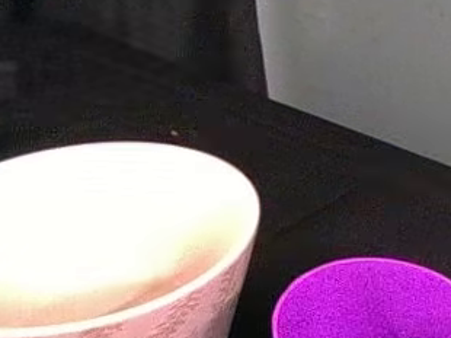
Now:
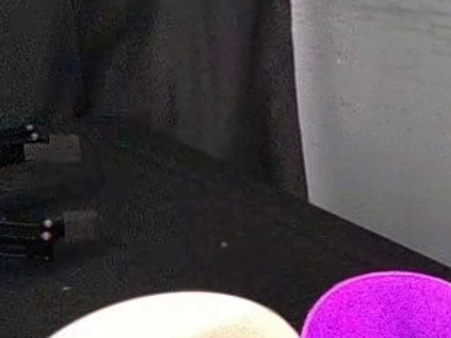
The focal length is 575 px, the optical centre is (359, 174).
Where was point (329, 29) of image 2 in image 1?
out of view
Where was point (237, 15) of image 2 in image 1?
out of view
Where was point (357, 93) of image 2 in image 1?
[320, 2]
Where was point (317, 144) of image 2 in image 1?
[279, 61]
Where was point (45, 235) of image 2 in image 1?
out of view
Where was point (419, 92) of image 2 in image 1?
out of view
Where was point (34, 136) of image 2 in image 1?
out of view
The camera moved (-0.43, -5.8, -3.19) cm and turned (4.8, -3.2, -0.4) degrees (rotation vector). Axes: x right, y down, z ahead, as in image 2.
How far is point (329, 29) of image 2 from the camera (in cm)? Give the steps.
Same point in image 1: out of view, so can't triangulate
Depth ≈ 92.7 cm
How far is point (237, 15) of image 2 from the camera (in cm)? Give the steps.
Same point in image 1: out of view, so can't triangulate
Depth ≈ 90.2 cm
